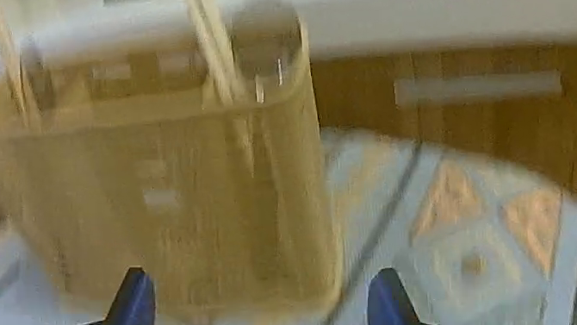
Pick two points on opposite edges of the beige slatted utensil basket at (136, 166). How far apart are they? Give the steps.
Actual size: about 15.0 cm
Opposite edges: (122, 50), (166, 308)
Size in the image = sqrt((166 - 122)^2 + (308 - 50)^2) = 262 px
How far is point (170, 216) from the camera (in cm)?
25.3
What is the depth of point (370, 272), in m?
0.30
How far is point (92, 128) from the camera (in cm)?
22.4
